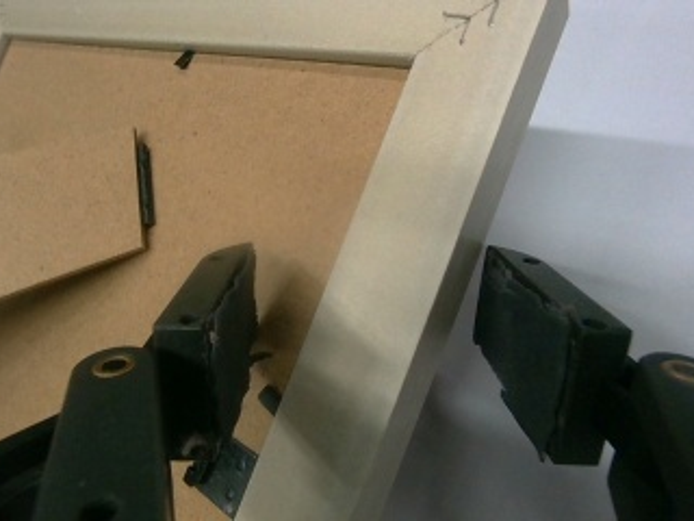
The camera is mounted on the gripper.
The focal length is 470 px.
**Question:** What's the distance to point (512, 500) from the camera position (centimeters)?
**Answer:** Along the camera's viewing axis, point (512, 500) is 12.0cm out.

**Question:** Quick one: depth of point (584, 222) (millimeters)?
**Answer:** From the viewpoint of this photo, point (584, 222) is 153mm away.

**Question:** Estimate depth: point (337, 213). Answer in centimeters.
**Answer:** From the lens, point (337, 213) is about 10.2cm away.

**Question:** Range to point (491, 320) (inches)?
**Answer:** The camera is separated from point (491, 320) by 3.5in.

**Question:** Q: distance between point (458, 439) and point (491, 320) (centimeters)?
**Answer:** distance from point (458, 439) to point (491, 320) is roughly 5.8cm

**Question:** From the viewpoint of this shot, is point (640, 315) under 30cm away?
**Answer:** Yes.

